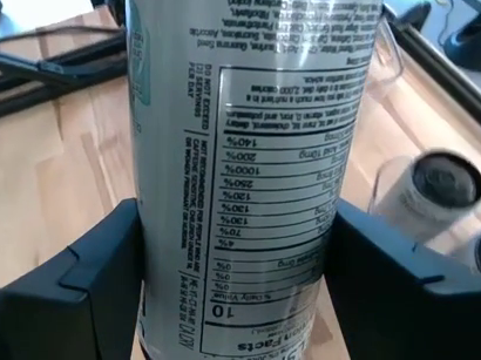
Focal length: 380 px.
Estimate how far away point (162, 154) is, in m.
0.078
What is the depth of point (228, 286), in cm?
8.2
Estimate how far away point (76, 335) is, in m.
0.059
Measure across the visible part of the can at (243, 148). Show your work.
Physical size ≈ 4.7 cm
Edges: (134, 148), (349, 148)
Size in pixels = 349 - 134 = 215 px
